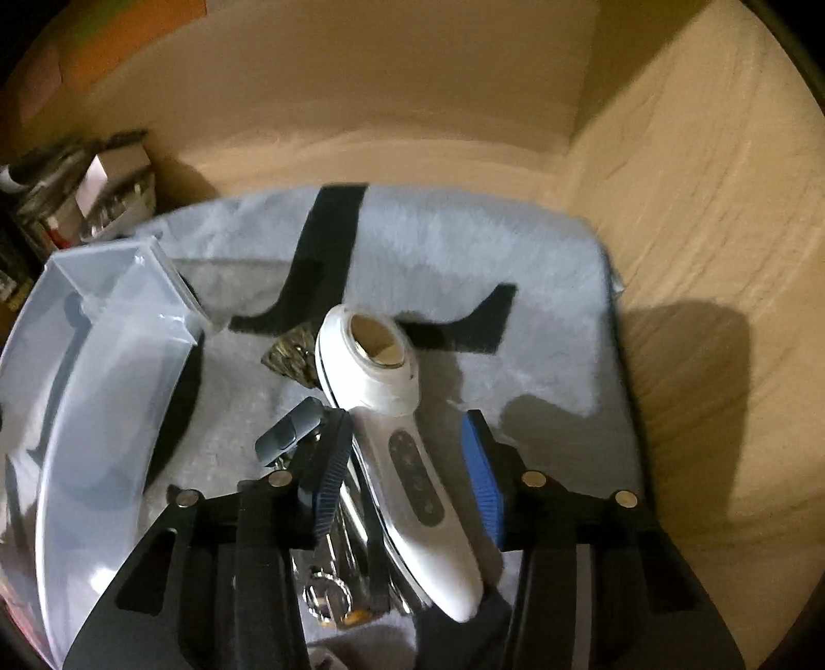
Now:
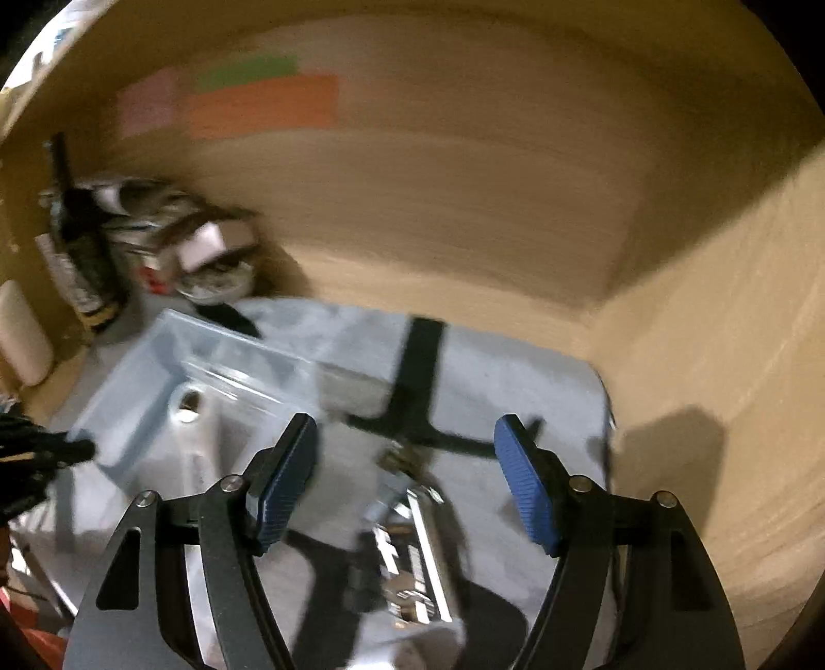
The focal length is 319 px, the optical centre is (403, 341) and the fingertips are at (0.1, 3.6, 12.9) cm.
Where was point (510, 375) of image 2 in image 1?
[458, 232]
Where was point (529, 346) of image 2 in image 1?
[483, 196]
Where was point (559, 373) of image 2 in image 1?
[528, 223]
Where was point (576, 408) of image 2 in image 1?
[560, 269]
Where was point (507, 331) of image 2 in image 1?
[449, 182]
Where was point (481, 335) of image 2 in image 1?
[415, 191]
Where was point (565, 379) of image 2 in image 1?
[540, 233]
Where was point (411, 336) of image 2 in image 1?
[322, 206]
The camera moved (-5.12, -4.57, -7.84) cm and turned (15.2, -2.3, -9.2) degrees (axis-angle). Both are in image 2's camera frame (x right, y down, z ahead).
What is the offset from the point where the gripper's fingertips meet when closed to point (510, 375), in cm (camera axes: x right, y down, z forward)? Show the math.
Same point in image 1: (458, 232)
Lens distortion: too large to triangulate
Depth: about 30.1 cm
Right of the camera: about 10.7 cm
Down from the camera: about 3.4 cm
Offset = (right, down, depth) - fingertips = (10.7, 3.4, 30.1) - (0.1, 3.6, 12.9) = (10.6, -0.2, 17.2) cm
Between the fingers? no
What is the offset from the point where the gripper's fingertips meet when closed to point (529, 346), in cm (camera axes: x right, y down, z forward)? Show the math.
Same point in image 1: (483, 196)
Lens distortion: too large to triangulate
Depth: about 31.2 cm
Right of the camera: about 13.2 cm
Down from the camera: about 0.5 cm
Offset = (right, down, depth) - fingertips = (13.2, 0.5, 31.2) - (0.1, 3.6, 12.9) = (13.1, -3.1, 18.3) cm
Between the fingers? no
